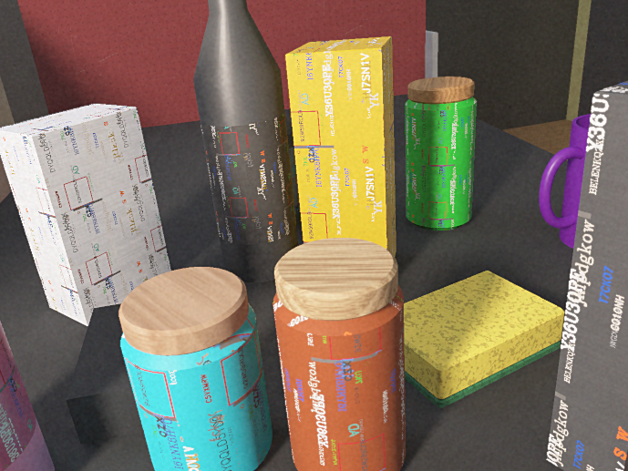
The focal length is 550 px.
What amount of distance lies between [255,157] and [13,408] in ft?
0.865

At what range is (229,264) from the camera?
52.0 centimetres

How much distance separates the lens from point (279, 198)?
49.1cm

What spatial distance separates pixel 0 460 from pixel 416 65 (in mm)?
1128

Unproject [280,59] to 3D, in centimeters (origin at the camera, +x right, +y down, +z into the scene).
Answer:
(-7.2, -37.3, 115.3)

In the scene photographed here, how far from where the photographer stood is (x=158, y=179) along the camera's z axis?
82.5 cm

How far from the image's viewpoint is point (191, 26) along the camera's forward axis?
1.093 m

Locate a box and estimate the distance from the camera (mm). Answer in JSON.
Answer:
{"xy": [344, 138], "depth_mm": 433}

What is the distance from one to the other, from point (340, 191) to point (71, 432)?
264 millimetres

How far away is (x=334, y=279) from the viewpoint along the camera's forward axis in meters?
0.255

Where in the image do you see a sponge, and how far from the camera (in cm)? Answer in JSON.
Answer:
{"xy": [475, 335], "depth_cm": 36.4}

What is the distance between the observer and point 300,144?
1.456 ft

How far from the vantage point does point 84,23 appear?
1.053m

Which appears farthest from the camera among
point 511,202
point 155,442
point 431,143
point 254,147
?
point 511,202

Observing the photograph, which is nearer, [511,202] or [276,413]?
[276,413]

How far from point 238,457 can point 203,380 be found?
2.31 inches

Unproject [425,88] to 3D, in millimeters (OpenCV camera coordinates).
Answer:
(106, -141, 527)

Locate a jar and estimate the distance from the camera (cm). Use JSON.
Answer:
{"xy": [343, 363], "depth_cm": 25.5}

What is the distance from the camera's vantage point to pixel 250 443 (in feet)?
0.990
